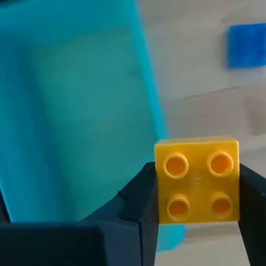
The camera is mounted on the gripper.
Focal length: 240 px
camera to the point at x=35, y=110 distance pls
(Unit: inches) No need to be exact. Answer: 10 in
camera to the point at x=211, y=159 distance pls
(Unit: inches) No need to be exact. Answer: 3 in
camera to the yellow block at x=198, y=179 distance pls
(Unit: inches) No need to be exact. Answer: 3 in
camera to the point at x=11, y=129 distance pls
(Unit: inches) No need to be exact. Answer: 9 in
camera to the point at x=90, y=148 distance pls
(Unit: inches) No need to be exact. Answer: 9 in
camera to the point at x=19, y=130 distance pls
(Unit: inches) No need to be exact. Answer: 9 in
